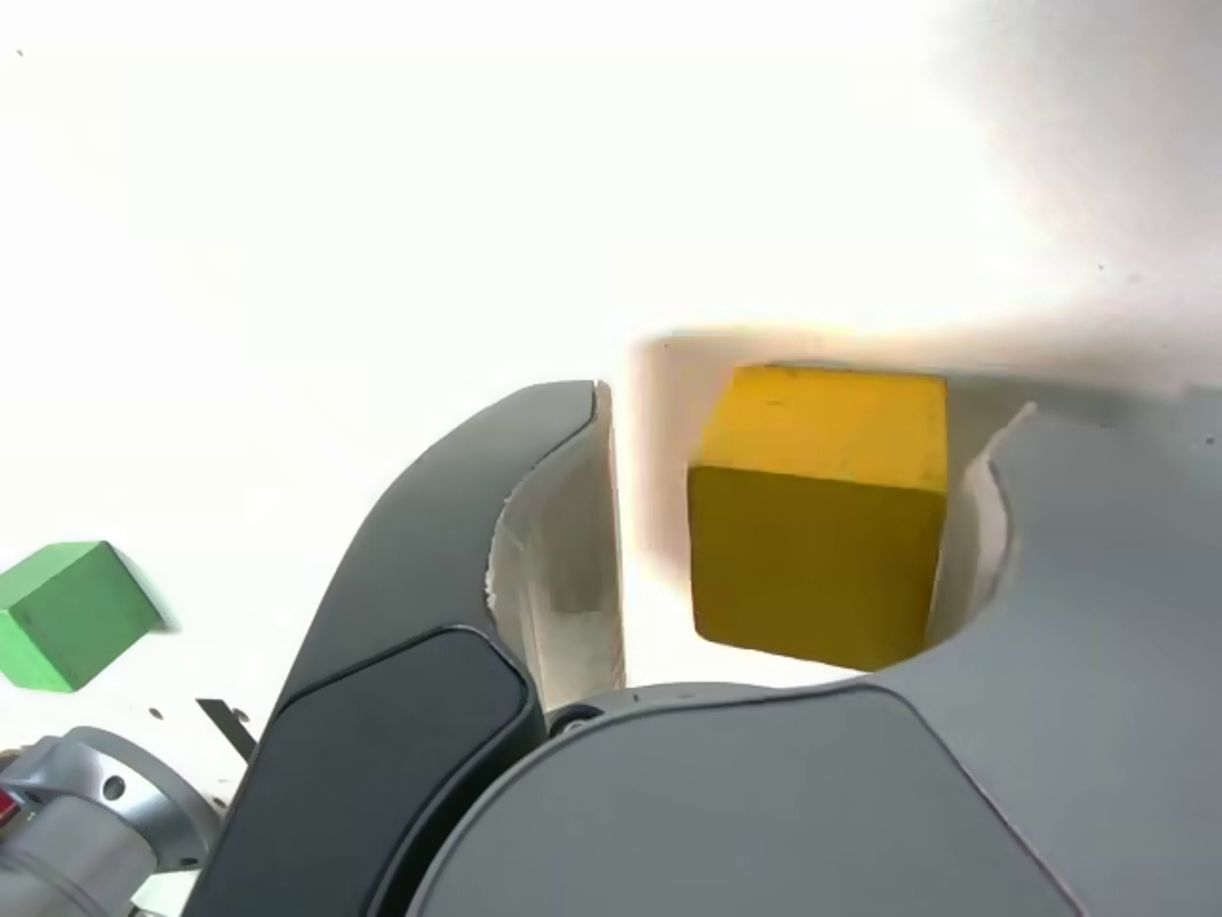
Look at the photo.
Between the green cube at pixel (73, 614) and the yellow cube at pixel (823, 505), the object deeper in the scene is the green cube.
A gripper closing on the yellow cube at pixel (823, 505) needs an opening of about 3.8 cm.
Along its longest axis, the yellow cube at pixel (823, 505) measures 5.5 cm.
